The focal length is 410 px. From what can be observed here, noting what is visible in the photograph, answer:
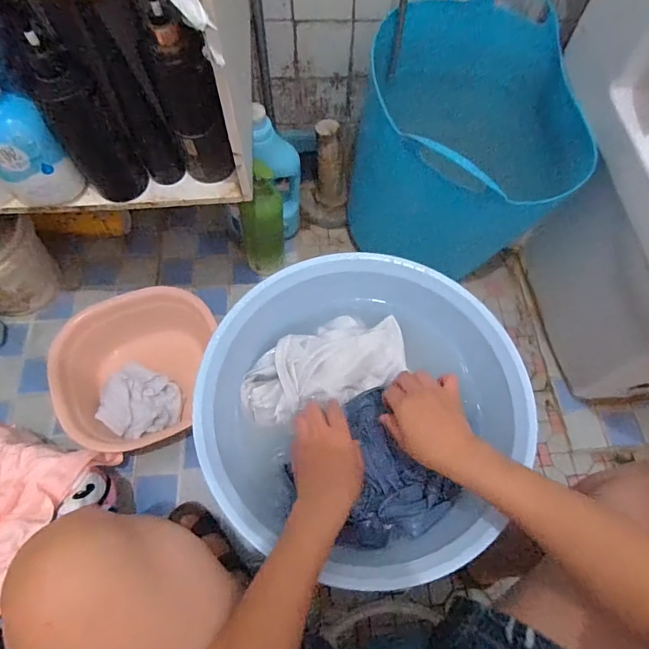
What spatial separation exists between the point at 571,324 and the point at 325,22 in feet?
2.52

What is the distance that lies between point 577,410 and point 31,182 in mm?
971

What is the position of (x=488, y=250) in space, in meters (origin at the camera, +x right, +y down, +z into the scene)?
(0.354, -0.157, 0.881)

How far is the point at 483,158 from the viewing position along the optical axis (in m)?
0.86

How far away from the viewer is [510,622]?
1.308 ft

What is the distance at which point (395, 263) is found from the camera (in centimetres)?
56.9

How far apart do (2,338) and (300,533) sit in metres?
0.77

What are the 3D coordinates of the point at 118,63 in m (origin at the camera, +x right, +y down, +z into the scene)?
(-0.220, -0.278, 0.462)

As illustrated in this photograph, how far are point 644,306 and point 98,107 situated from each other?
0.76m

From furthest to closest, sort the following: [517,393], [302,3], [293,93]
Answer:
[293,93], [302,3], [517,393]

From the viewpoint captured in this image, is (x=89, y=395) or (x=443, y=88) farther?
(x=443, y=88)

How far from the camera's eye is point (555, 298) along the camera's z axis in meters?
0.87

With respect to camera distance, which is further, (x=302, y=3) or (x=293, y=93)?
(x=293, y=93)

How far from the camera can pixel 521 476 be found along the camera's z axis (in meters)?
0.36

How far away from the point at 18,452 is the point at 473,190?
2.898 feet

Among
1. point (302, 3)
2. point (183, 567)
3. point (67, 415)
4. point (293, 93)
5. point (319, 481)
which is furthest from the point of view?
point (293, 93)

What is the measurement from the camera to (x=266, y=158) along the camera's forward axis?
76.8cm

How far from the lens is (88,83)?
0.47 metres

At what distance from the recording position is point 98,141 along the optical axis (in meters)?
0.52

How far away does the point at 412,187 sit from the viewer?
861 mm

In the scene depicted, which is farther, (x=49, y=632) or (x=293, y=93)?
(x=293, y=93)

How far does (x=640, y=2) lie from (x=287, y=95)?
627 mm

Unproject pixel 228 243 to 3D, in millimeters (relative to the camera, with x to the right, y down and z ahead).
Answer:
(-219, -186, 970)
